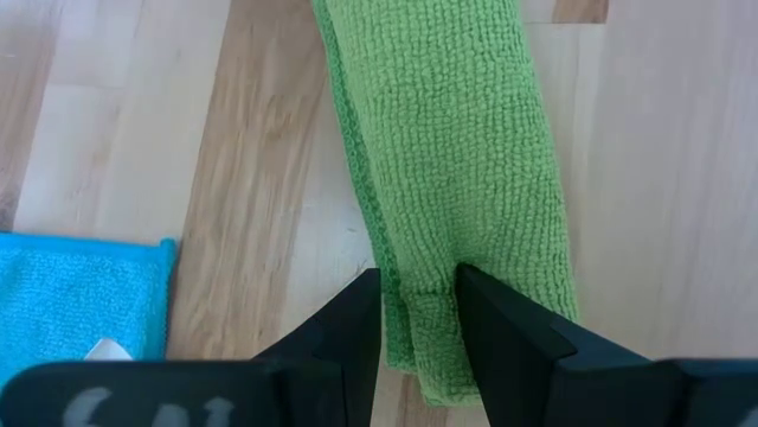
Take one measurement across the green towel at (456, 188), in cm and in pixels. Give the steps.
True size ≈ 5.6 cm
Edges: (362, 208), (555, 168)
Size in pixels = √((555 − 362)² + (208 − 168)²) = 197 px
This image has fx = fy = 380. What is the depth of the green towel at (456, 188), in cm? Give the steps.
Distance = focal length × true size ÷ size in pixels = 380 × 5.6 ÷ 197 = 10.8 cm
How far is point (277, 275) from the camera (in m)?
0.124
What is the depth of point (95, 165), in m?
0.142
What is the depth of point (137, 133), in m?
0.138
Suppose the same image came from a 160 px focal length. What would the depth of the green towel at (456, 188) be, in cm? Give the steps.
Distance = focal length × true size ÷ size in pixels = 160 × 5.6 ÷ 197 = 4.5 cm
